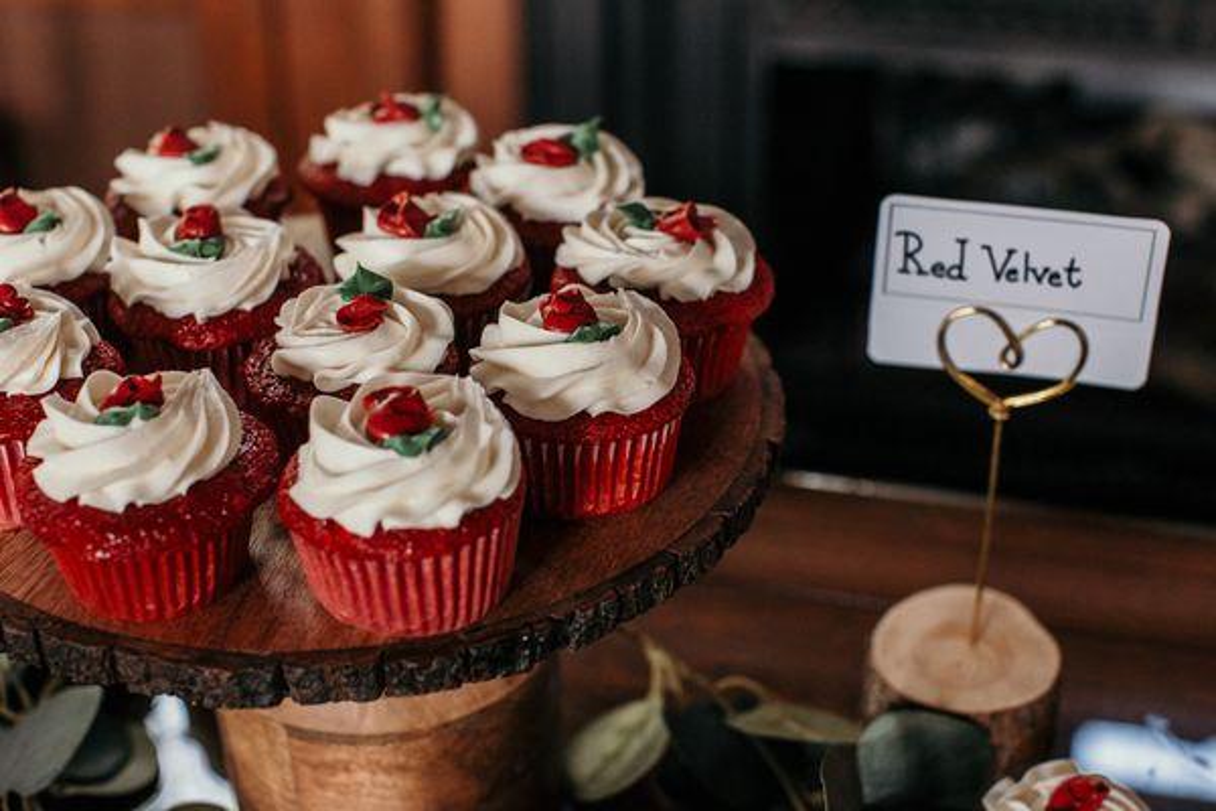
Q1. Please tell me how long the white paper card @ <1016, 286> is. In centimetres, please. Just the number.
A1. 8.0

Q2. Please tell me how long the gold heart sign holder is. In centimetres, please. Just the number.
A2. 13.2

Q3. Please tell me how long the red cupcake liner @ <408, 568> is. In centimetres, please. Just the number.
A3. 5.1

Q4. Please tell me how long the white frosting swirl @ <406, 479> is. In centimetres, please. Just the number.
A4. 5.6

